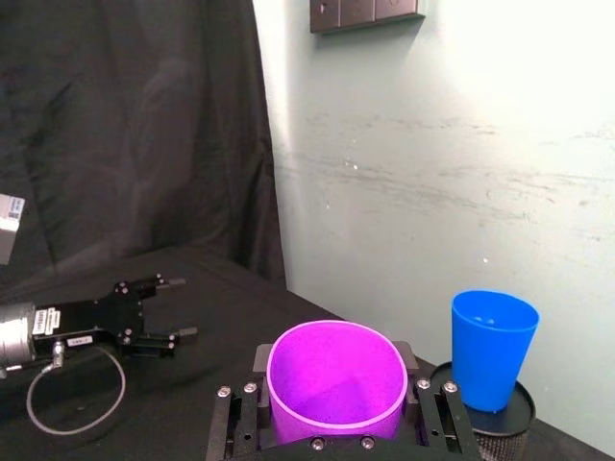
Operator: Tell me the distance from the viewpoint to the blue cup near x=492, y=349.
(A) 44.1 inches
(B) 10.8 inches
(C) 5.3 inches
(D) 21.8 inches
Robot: B
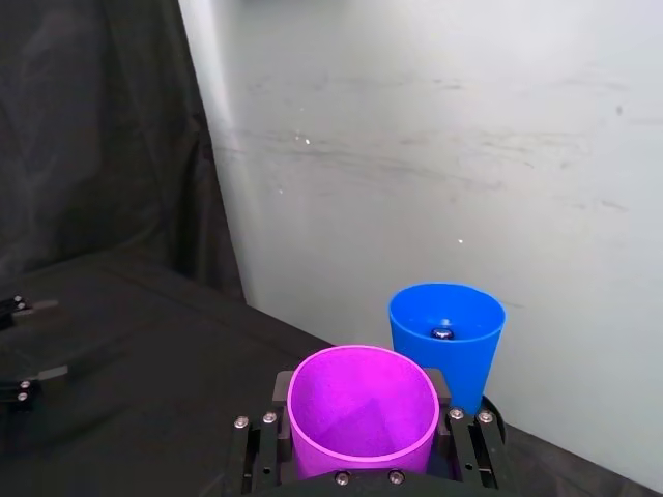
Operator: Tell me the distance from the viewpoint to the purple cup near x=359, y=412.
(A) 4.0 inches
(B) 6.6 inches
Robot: B
